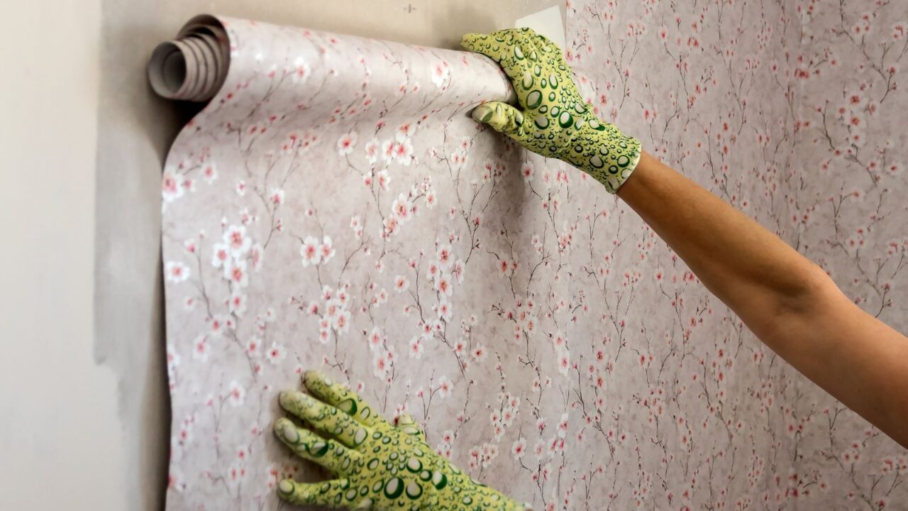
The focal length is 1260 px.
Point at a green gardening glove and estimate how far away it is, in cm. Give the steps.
Location: (551, 108)
Edges: (479, 34), (624, 181)
Apparent span = √((624 - 479)² + (181 - 34)²) = 206 px
Physical span ≈ 20.0 cm
Distance = focal length · physical span / apparent span = 1260 · 20.0 / 206 = 122.3 cm
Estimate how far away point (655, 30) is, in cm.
153.0
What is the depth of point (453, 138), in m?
1.210
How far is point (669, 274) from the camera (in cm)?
157.3
